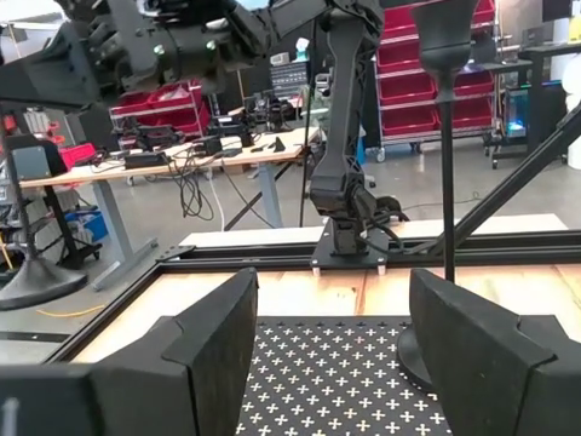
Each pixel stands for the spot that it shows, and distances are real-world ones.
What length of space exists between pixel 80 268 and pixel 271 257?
2.78 m

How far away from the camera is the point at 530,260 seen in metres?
0.57

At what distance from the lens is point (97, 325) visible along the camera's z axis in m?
0.60

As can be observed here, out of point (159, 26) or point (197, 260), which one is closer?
point (159, 26)

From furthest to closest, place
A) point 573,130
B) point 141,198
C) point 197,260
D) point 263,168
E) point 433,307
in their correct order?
point 141,198
point 263,168
point 197,260
point 573,130
point 433,307

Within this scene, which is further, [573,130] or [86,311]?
[86,311]

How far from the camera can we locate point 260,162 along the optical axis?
2.09 m

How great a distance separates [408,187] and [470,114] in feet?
4.43

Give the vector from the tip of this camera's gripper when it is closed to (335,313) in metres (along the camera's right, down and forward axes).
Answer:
(0.051, 0.112, 0.434)

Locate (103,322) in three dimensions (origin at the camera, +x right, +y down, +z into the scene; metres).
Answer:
(-0.290, 0.163, 0.612)

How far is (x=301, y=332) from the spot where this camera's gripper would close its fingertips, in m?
0.20

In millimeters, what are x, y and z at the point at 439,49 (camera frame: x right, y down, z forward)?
(70, -79, 181)

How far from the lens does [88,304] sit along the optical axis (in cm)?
246.4

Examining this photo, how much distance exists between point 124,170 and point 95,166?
13.49 inches

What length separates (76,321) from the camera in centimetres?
229.4

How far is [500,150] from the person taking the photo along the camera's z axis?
3665 millimetres

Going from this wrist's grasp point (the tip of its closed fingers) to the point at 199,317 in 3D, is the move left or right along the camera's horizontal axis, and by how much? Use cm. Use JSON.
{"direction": "left", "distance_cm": 3.1}

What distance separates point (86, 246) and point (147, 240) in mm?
443

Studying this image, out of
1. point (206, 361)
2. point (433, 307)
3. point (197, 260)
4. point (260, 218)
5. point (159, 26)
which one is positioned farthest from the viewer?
point (260, 218)

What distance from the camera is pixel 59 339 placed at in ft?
7.04

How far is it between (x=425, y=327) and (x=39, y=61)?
0.34 meters

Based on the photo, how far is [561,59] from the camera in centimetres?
315.1

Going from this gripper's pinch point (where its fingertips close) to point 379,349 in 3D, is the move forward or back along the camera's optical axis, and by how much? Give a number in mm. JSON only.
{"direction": "forward", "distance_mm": 157}

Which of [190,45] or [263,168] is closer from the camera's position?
[190,45]

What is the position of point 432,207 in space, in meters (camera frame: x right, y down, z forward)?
(1.077, -0.077, 2.930)

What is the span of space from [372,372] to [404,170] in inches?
152.03

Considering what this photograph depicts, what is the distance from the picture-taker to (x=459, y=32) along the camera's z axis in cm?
17.6
